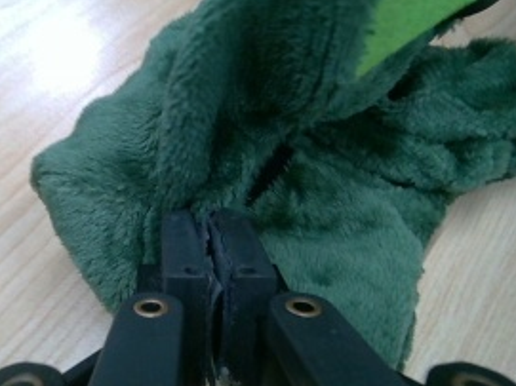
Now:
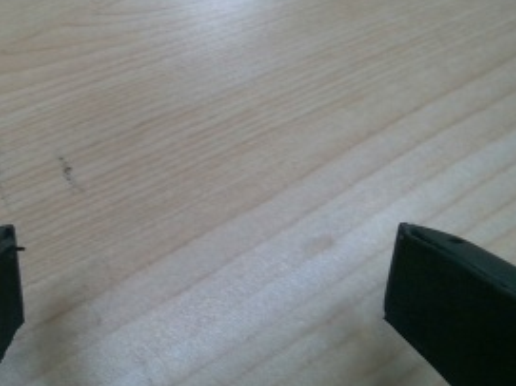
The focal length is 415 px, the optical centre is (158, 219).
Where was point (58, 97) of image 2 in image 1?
out of view
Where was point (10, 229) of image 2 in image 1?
on the gripper
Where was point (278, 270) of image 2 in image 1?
out of view
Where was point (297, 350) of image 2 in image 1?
out of view
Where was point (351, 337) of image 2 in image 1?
out of view
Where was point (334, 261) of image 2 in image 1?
out of view
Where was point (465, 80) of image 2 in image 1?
out of view
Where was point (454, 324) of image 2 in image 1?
on the gripper
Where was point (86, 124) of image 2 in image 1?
out of view
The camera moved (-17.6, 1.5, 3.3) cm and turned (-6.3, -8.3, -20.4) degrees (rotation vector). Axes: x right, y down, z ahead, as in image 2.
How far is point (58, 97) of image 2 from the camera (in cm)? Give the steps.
Match in image 1: out of view, so can't triangulate
Estimated depth ~ 14.7 cm
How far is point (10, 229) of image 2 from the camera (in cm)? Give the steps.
Match in image 1: it moves with the camera, so can't triangulate
Estimated depth ~ 8.7 cm
